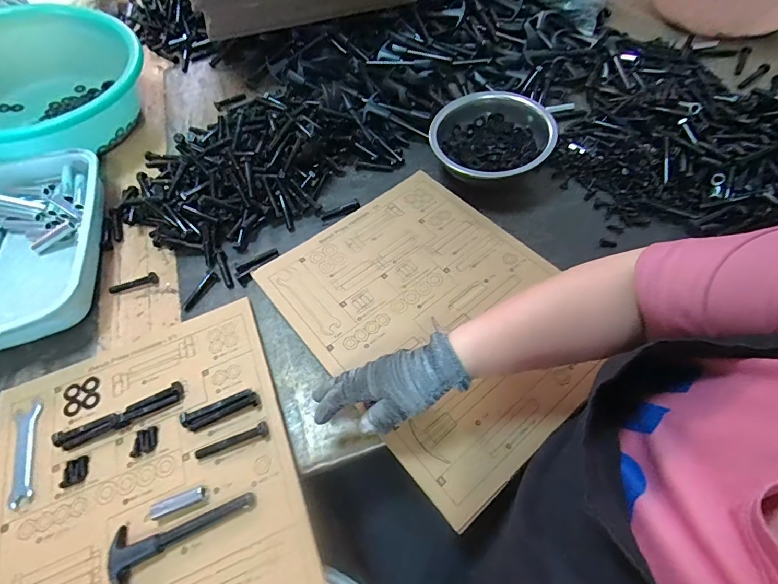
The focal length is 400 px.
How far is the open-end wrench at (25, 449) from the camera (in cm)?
42.9
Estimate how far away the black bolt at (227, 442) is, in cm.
41.0
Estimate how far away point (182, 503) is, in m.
0.380
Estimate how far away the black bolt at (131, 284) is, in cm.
53.8
